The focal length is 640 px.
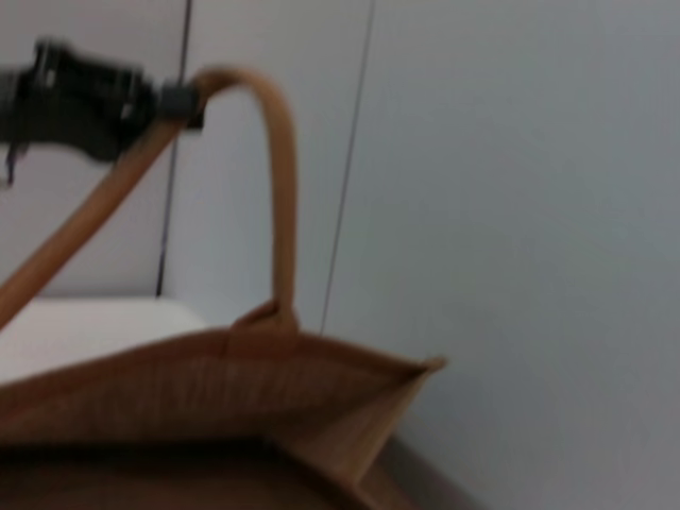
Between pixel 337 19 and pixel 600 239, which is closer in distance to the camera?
pixel 600 239

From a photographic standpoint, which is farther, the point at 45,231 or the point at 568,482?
the point at 45,231

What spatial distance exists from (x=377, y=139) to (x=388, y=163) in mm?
25

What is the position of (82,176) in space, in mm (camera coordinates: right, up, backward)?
(-348, 105, -853)

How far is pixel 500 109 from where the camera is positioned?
439mm

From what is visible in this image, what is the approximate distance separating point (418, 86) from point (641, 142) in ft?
0.63

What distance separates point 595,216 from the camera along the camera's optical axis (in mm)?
387

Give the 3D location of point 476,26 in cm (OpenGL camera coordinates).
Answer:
(9.0, 16.0, -45.1)

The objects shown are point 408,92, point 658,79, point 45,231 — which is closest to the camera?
point 658,79

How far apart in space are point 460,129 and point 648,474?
25.5 centimetres

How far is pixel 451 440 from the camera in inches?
19.05

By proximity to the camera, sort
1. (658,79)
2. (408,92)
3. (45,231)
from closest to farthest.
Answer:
(658,79)
(408,92)
(45,231)

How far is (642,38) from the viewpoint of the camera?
0.36 metres

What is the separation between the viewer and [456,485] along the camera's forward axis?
0.48 meters

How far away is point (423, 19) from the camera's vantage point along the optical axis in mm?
493

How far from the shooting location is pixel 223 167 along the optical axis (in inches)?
31.21

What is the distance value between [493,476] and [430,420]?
0.07 m

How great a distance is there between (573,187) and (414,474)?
26.1 cm

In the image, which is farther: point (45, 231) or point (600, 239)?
point (45, 231)

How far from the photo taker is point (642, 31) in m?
0.36

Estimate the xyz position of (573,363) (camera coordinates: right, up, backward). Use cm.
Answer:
(14.0, -6.6, -40.0)

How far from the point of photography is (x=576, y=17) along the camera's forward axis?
0.39 m

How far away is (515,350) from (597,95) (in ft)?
0.56
